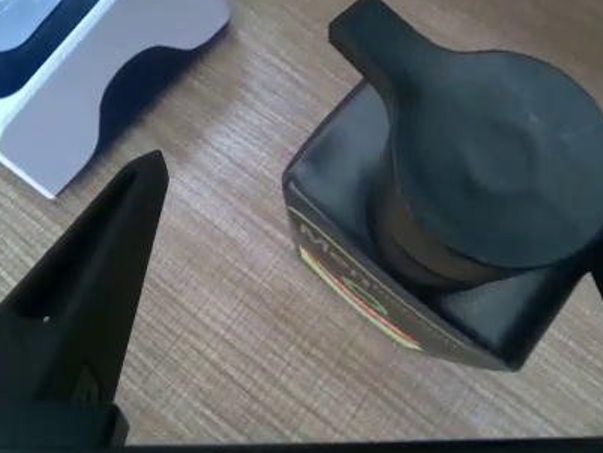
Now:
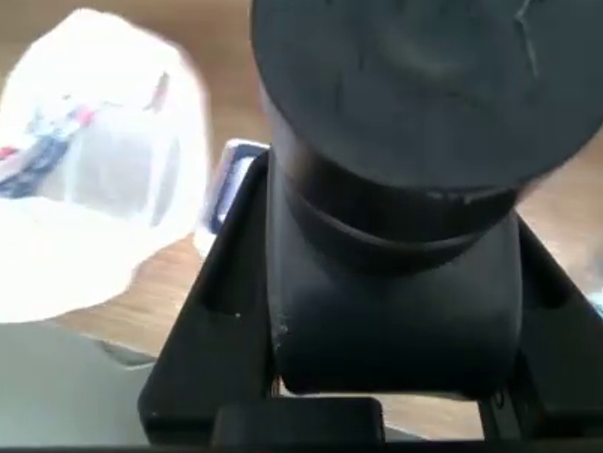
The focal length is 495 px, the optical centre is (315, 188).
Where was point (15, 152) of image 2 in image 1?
out of view
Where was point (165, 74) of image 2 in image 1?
out of view
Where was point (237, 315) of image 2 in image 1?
on the gripper
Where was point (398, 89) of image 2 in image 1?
moved
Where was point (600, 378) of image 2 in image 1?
on the gripper
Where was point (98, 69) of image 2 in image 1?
out of view
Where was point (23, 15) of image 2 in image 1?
out of view
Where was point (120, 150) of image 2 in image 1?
out of view
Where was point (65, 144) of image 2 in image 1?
out of view
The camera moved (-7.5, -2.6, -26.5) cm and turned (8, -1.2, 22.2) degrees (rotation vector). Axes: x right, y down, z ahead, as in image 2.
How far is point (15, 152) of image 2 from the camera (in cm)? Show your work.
In image 1: out of view, so can't triangulate
Estimated depth ≈ 53.7 cm
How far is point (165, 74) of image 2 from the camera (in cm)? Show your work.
In image 1: out of view, so can't triangulate
Estimated depth ≈ 52.7 cm
